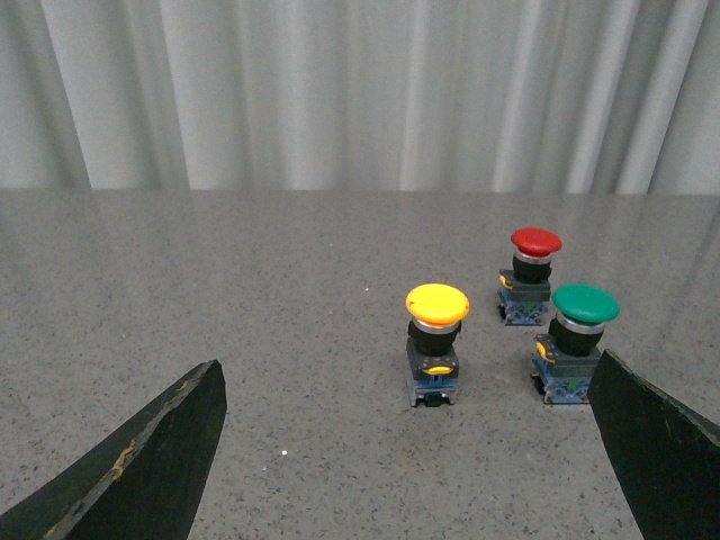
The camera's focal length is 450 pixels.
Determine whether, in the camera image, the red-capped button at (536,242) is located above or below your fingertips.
In the camera image, the red-capped button at (536,242) is above the fingertips.

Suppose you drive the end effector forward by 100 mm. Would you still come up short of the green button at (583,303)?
yes

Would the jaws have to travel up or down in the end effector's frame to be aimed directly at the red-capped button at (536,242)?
It's down in the gripper's frame.

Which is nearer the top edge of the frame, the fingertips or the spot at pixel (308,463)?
The fingertips are closer to the top edge than the spot at pixel (308,463).

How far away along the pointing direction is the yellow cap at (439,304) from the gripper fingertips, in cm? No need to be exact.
The yellow cap at (439,304) is 15 cm ahead.

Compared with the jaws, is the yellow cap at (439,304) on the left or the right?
Hmm, right.

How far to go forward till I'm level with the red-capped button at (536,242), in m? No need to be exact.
0.24 m along the approach axis.

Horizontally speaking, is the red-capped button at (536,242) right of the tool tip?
yes

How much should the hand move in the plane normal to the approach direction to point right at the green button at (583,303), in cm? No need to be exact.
The gripper should go 13 cm to the right and 8 cm down.

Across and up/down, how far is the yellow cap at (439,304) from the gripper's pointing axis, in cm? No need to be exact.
To line the gripper up with the yellow cap at (439,304) in its own frame, it should move 4 cm to the right and 8 cm down.

